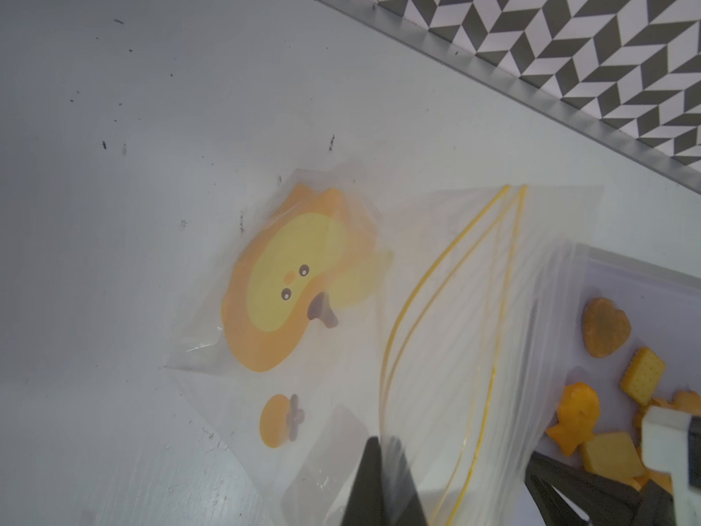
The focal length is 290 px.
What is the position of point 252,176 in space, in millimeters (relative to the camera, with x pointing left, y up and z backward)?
(79, 65, -245)

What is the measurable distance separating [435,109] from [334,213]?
0.464 feet

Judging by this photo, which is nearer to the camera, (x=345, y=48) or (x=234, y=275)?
(x=234, y=275)

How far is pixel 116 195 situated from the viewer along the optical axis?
22.8cm

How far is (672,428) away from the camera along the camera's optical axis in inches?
6.56

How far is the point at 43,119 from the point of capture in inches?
8.92

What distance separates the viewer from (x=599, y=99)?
29.2cm

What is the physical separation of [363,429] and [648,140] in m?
0.41

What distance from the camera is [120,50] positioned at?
23.9 centimetres

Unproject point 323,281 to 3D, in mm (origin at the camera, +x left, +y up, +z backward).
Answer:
(20, -14, -233)

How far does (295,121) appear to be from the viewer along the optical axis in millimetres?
256

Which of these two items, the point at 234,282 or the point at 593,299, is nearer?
the point at 234,282

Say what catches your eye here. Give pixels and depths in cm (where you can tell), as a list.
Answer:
- resealable bag (447,318)
- white table (106,272): 22.2 cm

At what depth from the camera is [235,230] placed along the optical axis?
0.24 m

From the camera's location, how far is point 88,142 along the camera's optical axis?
0.23m

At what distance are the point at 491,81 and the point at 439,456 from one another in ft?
1.09

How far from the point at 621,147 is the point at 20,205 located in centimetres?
54.1

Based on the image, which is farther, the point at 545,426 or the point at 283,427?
the point at 545,426
